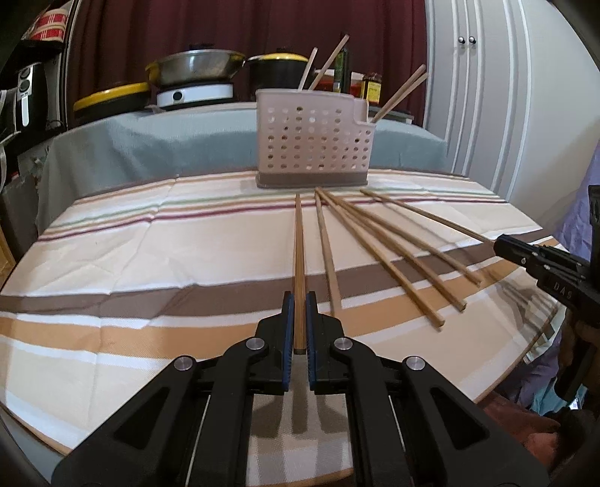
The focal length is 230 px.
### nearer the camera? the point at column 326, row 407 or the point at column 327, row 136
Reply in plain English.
I'd say the point at column 326, row 407.

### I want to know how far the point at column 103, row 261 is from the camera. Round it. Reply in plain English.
Looks like 17 cm.

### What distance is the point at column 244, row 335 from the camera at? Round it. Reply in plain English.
Estimated at 13 cm.

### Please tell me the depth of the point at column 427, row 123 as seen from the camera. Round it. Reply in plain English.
The depth is 99 cm.

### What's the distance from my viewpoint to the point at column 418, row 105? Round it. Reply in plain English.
The depth is 88 cm.

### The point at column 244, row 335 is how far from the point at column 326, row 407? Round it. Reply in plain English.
About 7 cm apart.

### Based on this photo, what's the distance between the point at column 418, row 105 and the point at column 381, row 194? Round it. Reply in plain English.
Looks like 92 cm.

